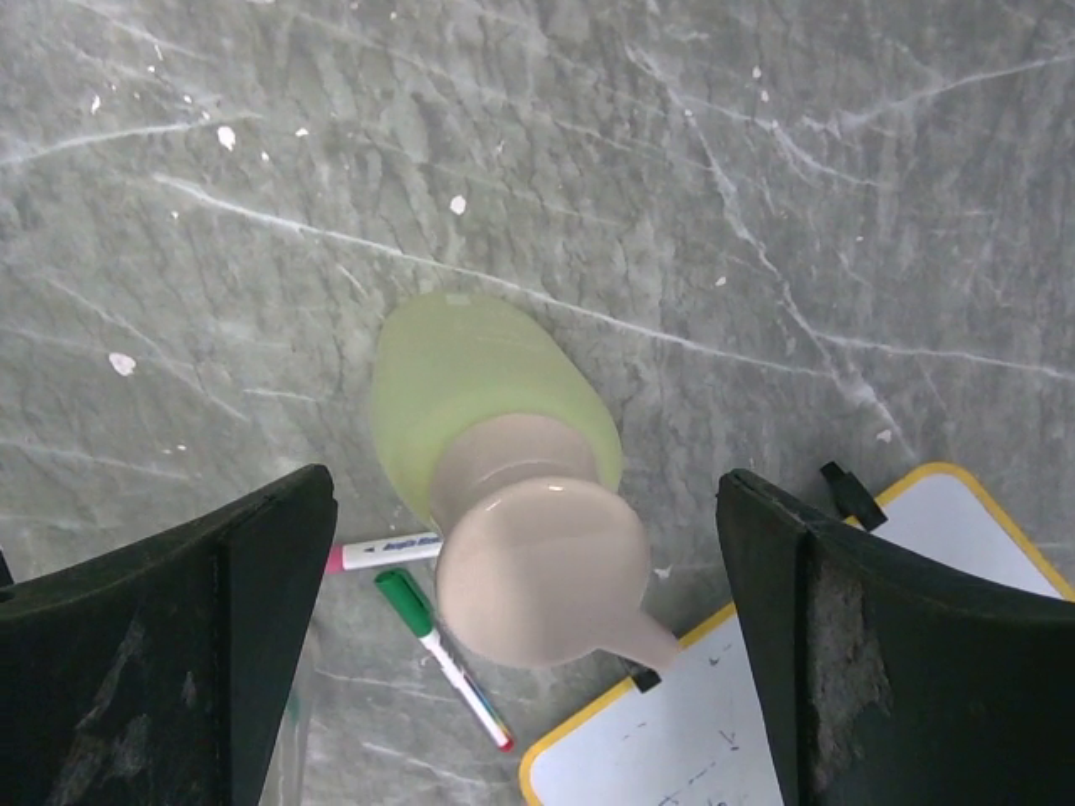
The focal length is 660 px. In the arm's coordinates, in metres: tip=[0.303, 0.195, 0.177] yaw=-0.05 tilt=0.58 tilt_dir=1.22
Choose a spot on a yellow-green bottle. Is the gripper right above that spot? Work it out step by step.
Yellow-green bottle: at (464, 360)
Going straight down, the gripper lands at: (536, 472)
Gap right in the picture: about -0.013 m
Gap up in the picture: about 0.010 m
Picture right, in the arm's axes = (cos(yaw), sin(yaw)) = (cos(-0.05), sin(-0.05)) = (0.999, -0.050)
Picture up, in the arm's axes = (-sin(yaw), cos(yaw)) = (0.050, 0.999)
Move = gap right * picture right + gap up * picture up = -0.013 * (0.999, -0.050) + 0.010 * (0.050, 0.999) = (-0.012, 0.011) m
New position = tip + move = (0.303, 0.195) + (-0.012, 0.011) = (0.291, 0.206) m
Distance to move = sqrt((-0.012)^2 + 0.011^2) = 0.016 m
Lined up (within 0.02 m)? 0.016 < 0.02, so yes
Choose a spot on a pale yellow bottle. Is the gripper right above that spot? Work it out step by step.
Pale yellow bottle: at (494, 437)
Going straight down, the gripper lands at: (536, 472)
Gap right in the picture: about -0.008 m
Gap up in the picture: about 0.002 m
Picture right, in the arm's axes = (cos(yaw), sin(yaw)) = (cos(-0.05), sin(-0.05)) = (0.999, -0.050)
Picture up, in the arm's axes = (-sin(yaw), cos(yaw)) = (0.050, 0.999)
Move = gap right * picture right + gap up * picture up = -0.008 * (0.999, -0.050) + 0.002 * (0.050, 0.999) = (-0.008, 0.002) m
New position = tip + move = (0.303, 0.195) + (-0.008, 0.002) = (0.295, 0.197) m
Distance to move = sqrt((-0.008)^2 + 0.002^2) = 0.008 m
Lined up (within 0.02 m)? 0.008 < 0.02, so yes
